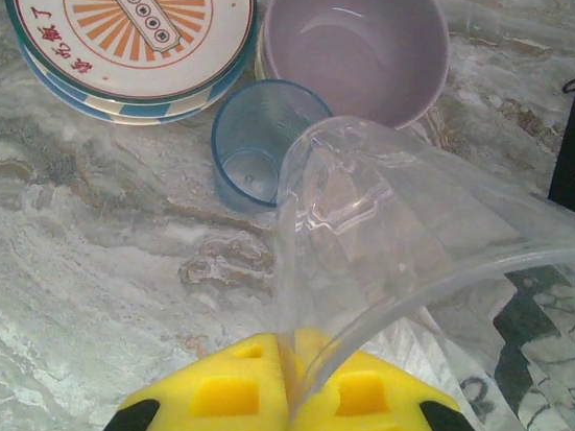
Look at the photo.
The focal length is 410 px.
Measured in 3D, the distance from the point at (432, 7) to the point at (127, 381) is 408 mm.
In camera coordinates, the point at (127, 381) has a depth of 352 mm.
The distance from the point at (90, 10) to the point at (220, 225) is 217 mm.
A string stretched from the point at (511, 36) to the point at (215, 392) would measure 550 mm.
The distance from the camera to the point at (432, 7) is 334 mm.
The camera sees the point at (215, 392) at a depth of 72 mm.
